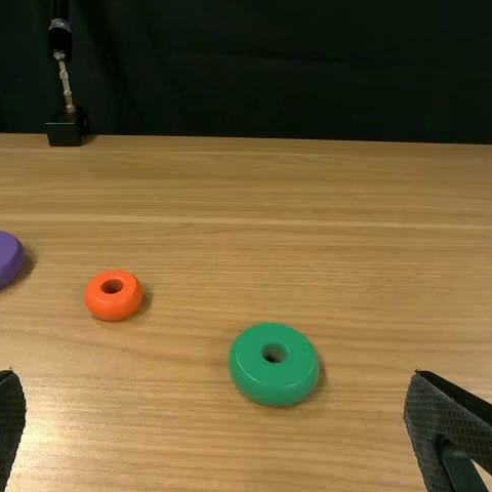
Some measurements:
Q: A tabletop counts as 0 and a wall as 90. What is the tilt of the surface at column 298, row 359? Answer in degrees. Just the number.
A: 1
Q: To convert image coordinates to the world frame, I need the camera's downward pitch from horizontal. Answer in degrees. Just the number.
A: 36
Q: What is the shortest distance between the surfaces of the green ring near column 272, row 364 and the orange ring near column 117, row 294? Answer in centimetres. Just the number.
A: 8
